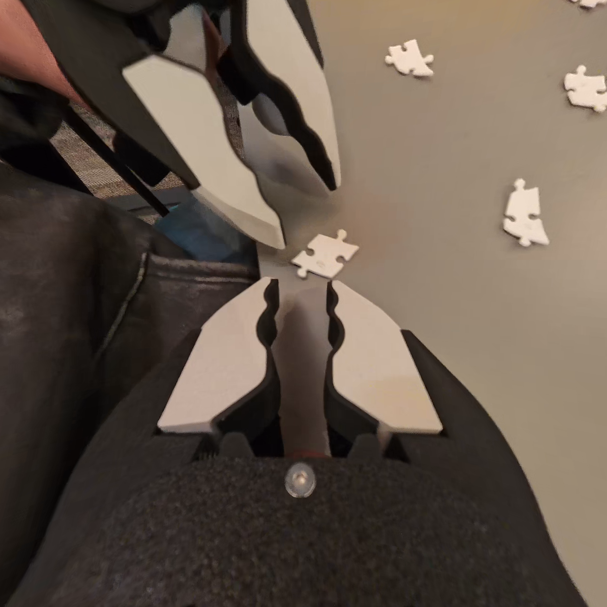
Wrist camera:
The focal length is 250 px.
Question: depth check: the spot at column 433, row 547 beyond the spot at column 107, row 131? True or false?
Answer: false

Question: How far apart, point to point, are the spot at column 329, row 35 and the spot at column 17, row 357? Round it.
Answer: 0.31 m

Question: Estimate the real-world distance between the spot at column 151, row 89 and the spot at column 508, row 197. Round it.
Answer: 0.21 m

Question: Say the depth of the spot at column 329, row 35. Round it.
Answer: 0.21 m

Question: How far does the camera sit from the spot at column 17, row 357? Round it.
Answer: 0.11 m

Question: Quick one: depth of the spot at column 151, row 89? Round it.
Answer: 0.09 m

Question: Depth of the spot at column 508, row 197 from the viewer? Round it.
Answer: 0.17 m

